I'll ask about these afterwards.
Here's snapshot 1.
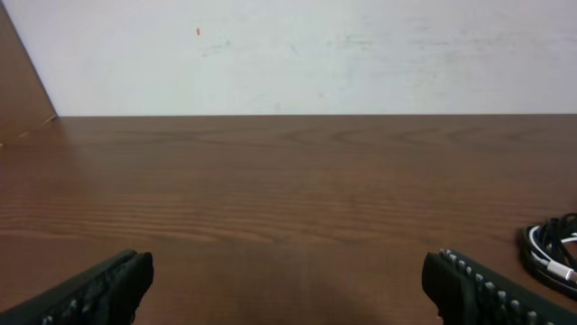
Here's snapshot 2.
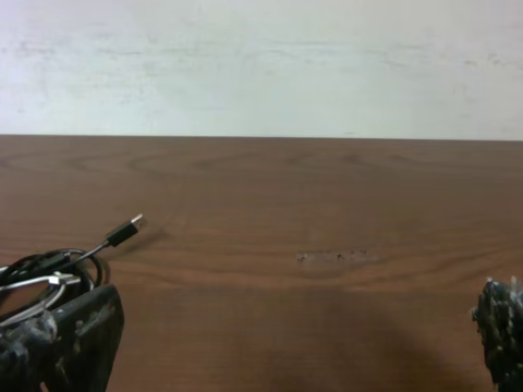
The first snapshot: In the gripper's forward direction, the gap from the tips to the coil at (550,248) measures 0.148 m.
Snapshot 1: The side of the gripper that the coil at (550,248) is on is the right.
